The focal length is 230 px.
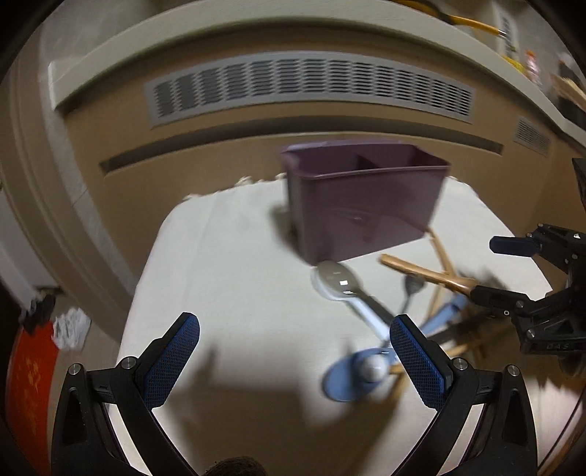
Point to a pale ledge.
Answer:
(219, 15)

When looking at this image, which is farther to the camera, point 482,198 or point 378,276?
point 482,198

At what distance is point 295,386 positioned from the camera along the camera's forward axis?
0.14 m

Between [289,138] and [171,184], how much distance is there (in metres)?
0.21

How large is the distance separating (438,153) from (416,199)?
0.24m

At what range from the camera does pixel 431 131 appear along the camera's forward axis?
0.31 metres

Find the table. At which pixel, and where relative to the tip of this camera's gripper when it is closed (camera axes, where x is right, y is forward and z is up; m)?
[227,264], offset (-0.072, 0.107, 0.017)

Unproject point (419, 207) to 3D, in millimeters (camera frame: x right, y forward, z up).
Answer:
(131, 207, 42)

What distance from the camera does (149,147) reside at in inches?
11.20

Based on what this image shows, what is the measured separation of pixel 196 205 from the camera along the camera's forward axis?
329mm

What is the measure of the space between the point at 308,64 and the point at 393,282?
0.30m

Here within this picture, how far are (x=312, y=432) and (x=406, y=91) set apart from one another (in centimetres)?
43.2

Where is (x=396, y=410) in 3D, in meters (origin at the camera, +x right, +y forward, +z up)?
(0.076, 0.121, -0.120)

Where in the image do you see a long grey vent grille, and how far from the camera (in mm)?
[308, 88], 257 mm

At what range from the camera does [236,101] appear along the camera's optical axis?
25.9 centimetres

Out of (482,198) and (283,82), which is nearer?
(283,82)

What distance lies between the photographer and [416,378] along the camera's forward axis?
0.07 m

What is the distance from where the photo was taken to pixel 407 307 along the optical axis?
187 mm

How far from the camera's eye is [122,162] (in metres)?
0.29

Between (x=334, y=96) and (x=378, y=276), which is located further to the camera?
(x=334, y=96)
